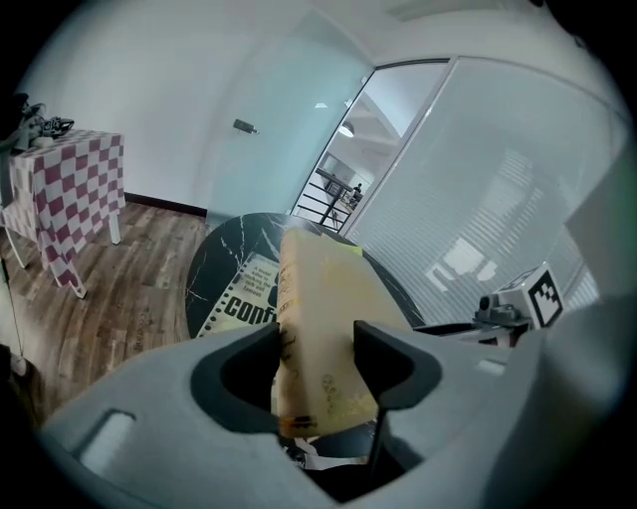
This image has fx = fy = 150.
* **point (x=255, y=142) depth from viewpoint:** 111.2 centimetres.
* **the tan book at (x=321, y=319) z distance from camera:** 10.4 centimetres.
* **camera-to-point (x=234, y=194) distance:** 132.0 centimetres.
* **measured depth of point (x=383, y=238):** 81.5 centimetres.
* **point (x=438, y=205) observed depth:** 59.9 centimetres.
* **estimated 3D distance, the tan book at (x=321, y=319) to point (x=407, y=190):** 88.8 centimetres.
